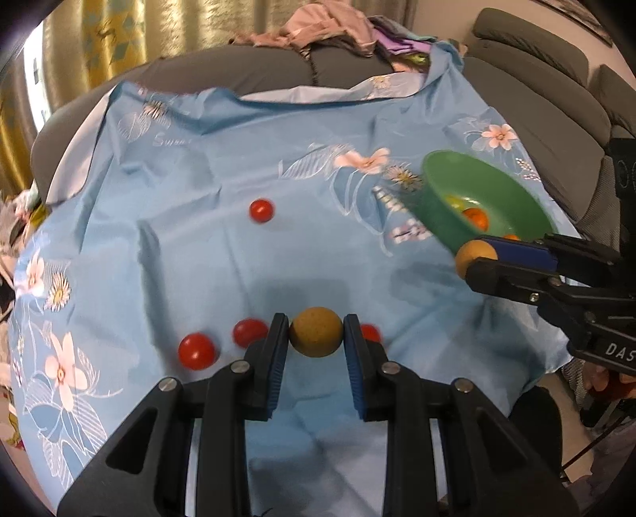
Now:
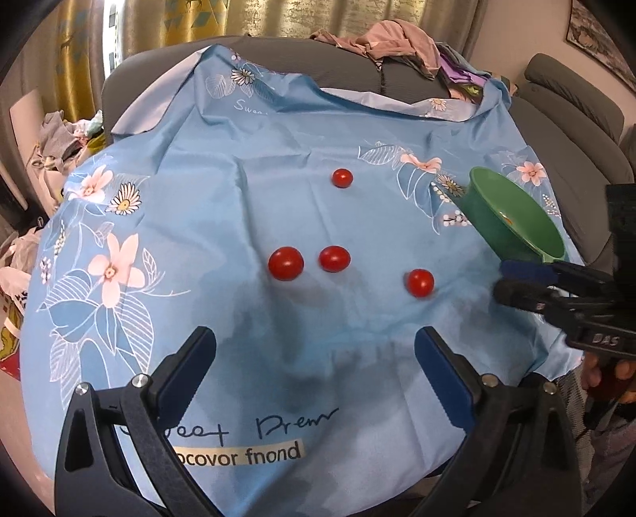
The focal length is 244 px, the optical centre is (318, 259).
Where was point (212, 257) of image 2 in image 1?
[132, 351]
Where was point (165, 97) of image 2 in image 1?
[86, 152]
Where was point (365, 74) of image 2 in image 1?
[291, 67]
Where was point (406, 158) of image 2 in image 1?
[341, 161]
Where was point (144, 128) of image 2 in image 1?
[74, 191]
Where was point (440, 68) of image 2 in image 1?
[376, 42]
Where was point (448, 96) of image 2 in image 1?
[391, 71]
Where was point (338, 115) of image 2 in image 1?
[266, 122]
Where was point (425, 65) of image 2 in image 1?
[359, 42]
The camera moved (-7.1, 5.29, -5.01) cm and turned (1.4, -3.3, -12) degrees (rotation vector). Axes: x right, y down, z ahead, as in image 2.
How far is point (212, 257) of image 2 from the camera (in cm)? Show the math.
Match in image 1: (132, 351)
Lens distortion: too large to triangulate
Estimated depth: about 21.8 cm
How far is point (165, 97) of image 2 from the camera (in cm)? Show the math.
Match in image 1: (86, 152)
Lens distortion: too large to triangulate
Estimated depth: about 37.3 cm
